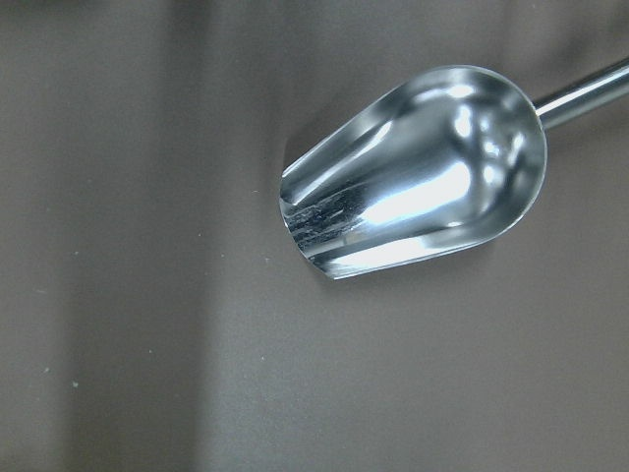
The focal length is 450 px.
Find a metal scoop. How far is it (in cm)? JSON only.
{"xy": [435, 169], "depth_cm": 25.6}
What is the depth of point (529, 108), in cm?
23.3
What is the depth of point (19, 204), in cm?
26.9
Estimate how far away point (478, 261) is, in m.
0.29
